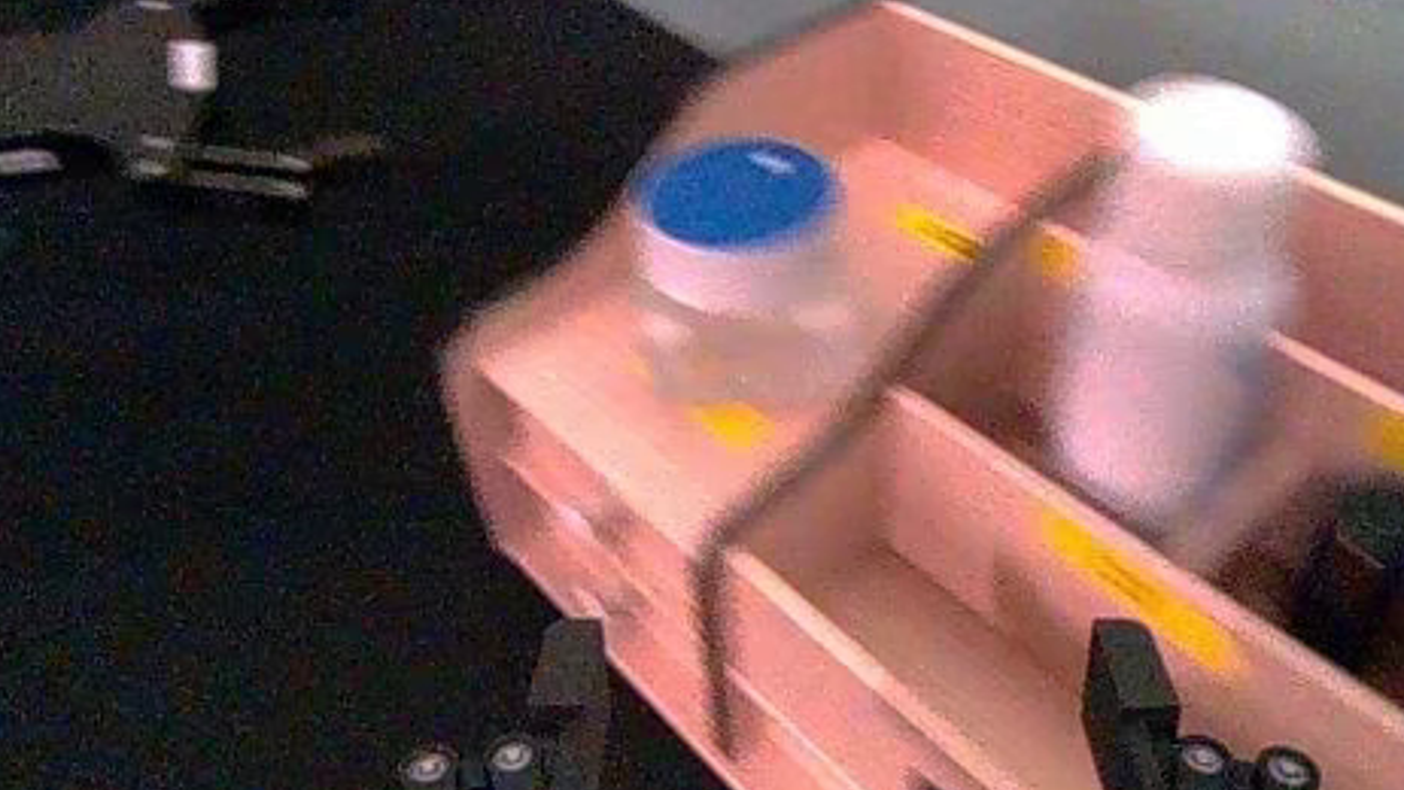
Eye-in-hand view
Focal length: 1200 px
approx. length of the bottle at (1186, 290) (m)	0.101
farther from viewpoint the blue lid vs the bottle at (1186, 290)	blue lid
the bottle at (1186, 290) width (m)	0.039
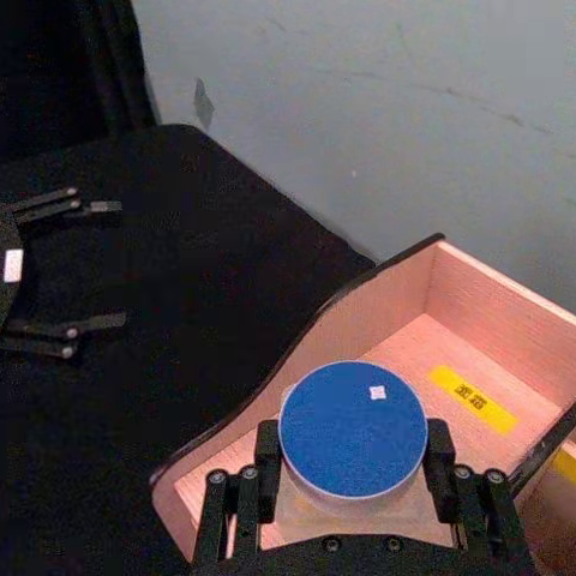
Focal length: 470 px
the blue lid width (m)	0.045
